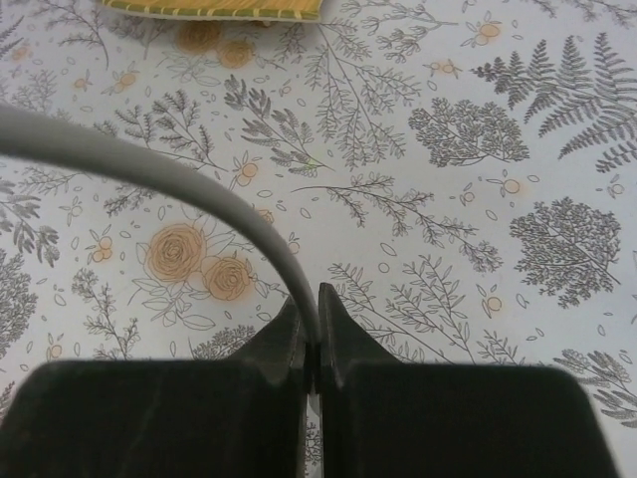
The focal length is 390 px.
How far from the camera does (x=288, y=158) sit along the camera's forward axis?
0.26m

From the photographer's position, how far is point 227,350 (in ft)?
0.73

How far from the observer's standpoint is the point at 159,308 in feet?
0.78

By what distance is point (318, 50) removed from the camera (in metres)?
0.29

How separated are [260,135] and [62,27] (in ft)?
0.75

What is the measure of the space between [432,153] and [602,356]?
0.470ft

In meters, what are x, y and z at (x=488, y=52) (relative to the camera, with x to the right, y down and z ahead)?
(0.116, -0.131, 0.266)

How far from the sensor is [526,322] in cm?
20.6

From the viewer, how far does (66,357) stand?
0.773 feet

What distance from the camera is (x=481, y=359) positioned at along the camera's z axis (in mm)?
203

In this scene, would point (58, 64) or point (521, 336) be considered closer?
point (521, 336)

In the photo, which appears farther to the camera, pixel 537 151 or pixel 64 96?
pixel 64 96

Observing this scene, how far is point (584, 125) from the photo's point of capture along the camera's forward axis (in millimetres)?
238

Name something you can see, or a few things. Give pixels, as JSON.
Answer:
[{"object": "cord", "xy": [190, 179]}]

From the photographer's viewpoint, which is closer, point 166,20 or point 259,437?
point 259,437

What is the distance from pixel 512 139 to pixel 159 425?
261mm

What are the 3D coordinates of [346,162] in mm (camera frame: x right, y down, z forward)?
(18, -52, 252)

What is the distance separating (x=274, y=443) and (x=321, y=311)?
64mm
